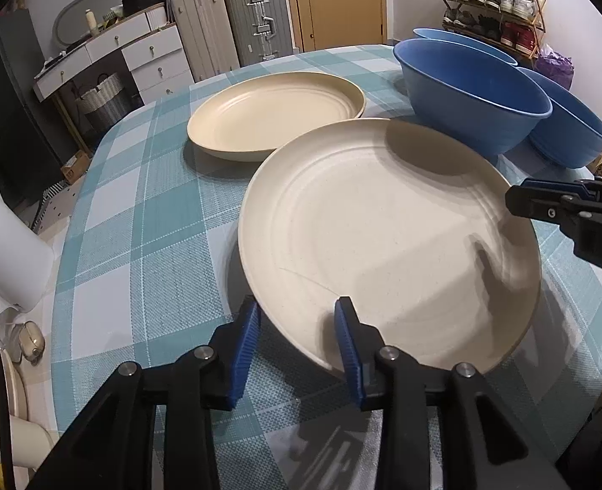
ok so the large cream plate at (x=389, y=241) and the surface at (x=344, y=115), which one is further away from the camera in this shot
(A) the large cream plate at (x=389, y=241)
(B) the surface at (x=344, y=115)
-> (B) the surface at (x=344, y=115)
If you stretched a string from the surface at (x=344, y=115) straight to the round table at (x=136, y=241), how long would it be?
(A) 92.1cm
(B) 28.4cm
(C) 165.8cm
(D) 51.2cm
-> (B) 28.4cm
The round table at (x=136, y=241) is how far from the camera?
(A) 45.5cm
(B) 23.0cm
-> (B) 23.0cm
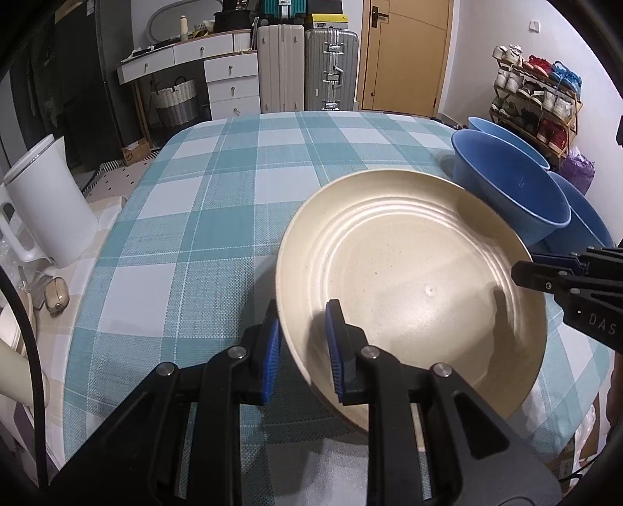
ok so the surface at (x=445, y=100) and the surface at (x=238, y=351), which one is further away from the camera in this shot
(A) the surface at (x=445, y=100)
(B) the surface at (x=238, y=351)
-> (A) the surface at (x=445, y=100)
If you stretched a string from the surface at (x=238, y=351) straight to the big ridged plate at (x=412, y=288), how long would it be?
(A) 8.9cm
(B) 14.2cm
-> (B) 14.2cm
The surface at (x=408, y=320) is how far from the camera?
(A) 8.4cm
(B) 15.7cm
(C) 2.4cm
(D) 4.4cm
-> (B) 15.7cm
